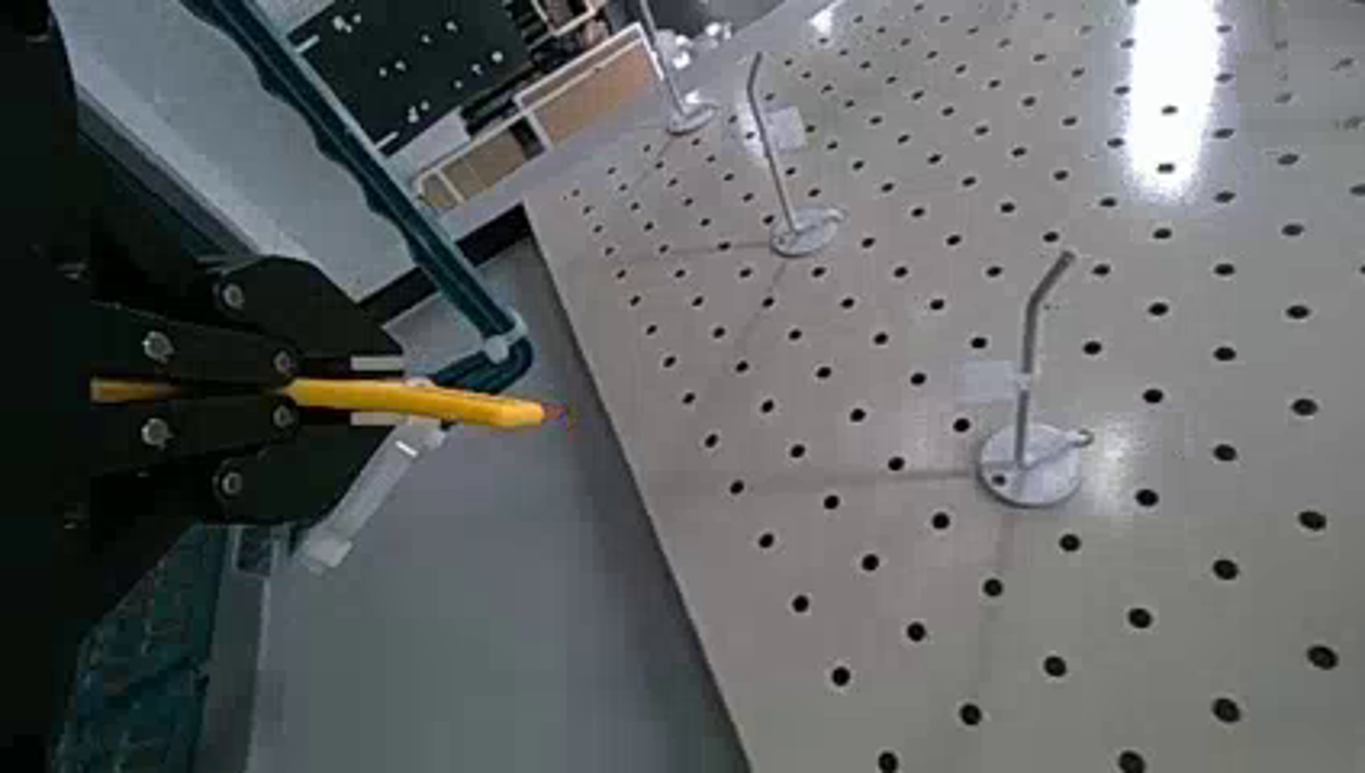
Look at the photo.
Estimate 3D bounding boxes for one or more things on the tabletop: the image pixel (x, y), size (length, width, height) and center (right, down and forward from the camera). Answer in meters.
- white metal hook stand: [1031, 465], [0.085, 0.031, 0.025], [0.131, 0.001, 0.245] m

